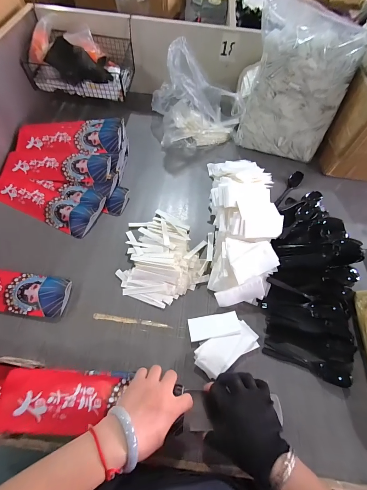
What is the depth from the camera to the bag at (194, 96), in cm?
66.6
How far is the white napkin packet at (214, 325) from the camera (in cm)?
47.7
